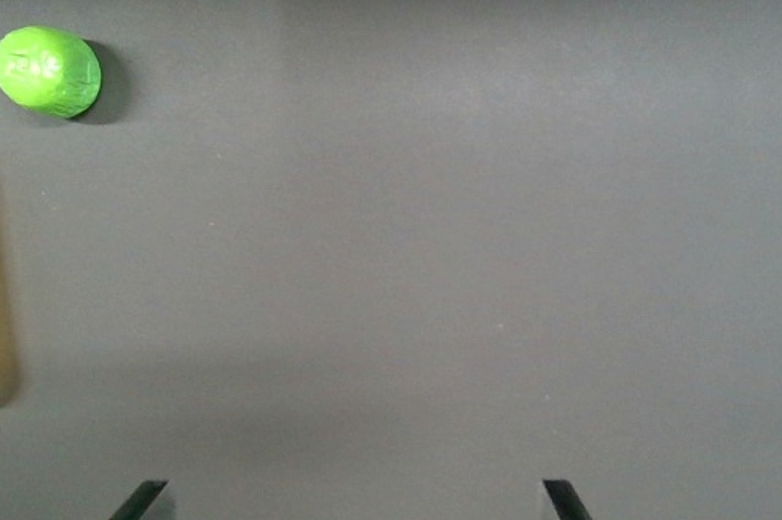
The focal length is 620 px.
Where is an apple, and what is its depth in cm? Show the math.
Location: (48, 69)
Opposite edges: (36, 110), (60, 29)
Size in the image = √((60 − 36)² + (110 − 29)²) = 84 px
Real size ≈ 6.9 cm
Depth = focal length × real size ÷ size in the image = 620 × 6.9 ÷ 84 = 50.9 cm
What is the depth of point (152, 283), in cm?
58.9
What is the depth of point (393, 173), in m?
0.565
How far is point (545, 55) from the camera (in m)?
0.544
